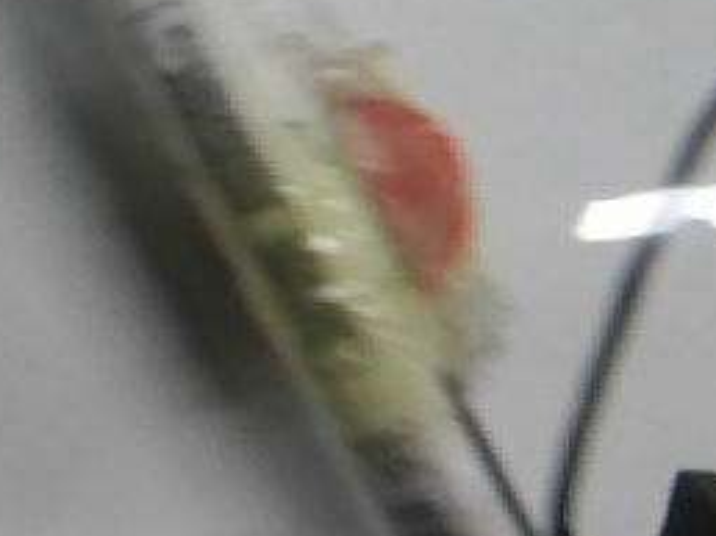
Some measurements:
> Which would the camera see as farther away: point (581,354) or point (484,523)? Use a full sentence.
Measured from the camera, the farther of point (581,354) and point (484,523) is point (581,354).
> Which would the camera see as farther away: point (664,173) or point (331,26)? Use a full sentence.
Measured from the camera, the farther of point (664,173) and point (331,26) is point (664,173).
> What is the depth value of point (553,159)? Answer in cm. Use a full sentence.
Point (553,159) sits 17.8 cm from the camera.
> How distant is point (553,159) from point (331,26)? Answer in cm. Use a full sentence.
The direct distance between point (331,26) and point (553,159) works out to 3.6 cm.
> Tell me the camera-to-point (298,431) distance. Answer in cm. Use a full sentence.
Point (298,431) has a depth from the camera of 17.2 cm.
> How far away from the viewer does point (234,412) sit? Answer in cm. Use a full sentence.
From the lens, point (234,412) is about 16.7 cm away.
